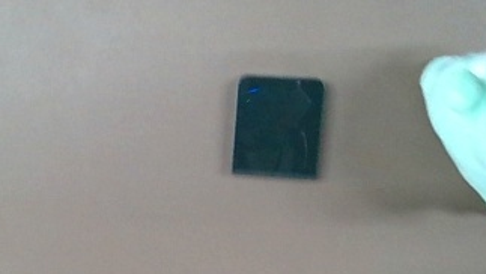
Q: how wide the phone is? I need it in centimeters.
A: roughly 7.6 centimeters
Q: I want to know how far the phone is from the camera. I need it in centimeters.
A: roughly 49.3 centimeters
